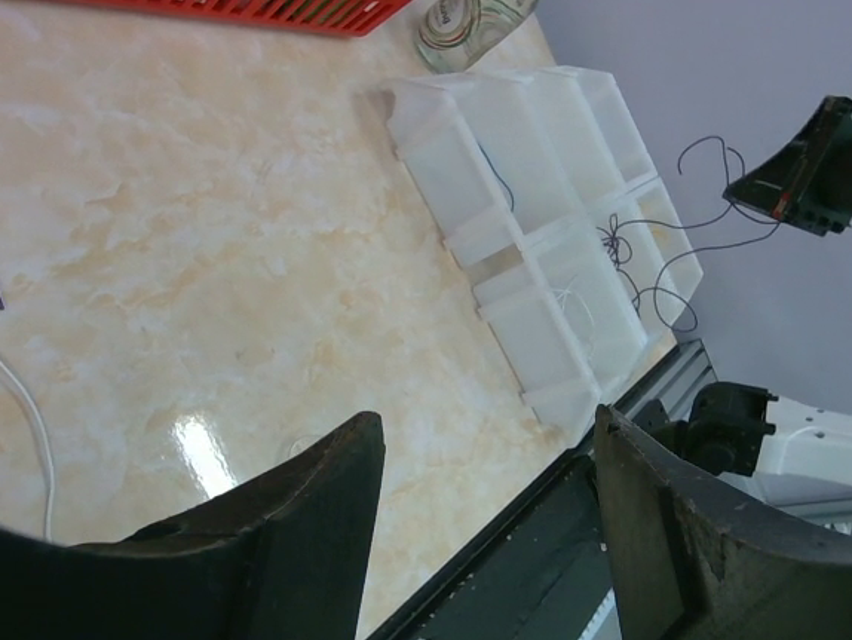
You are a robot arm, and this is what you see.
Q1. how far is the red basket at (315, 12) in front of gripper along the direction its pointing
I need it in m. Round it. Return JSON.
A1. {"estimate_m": 0.40}

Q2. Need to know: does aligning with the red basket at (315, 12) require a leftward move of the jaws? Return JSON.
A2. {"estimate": true}

